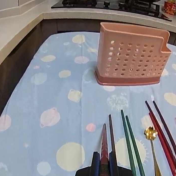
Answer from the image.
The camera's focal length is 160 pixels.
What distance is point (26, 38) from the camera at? 0.618 m
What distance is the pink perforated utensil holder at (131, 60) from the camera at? 0.352 m
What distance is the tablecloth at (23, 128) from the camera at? 0.287 m
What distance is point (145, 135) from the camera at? 0.285 m
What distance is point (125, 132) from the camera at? 0.287 m
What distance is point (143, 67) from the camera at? 0.373 m
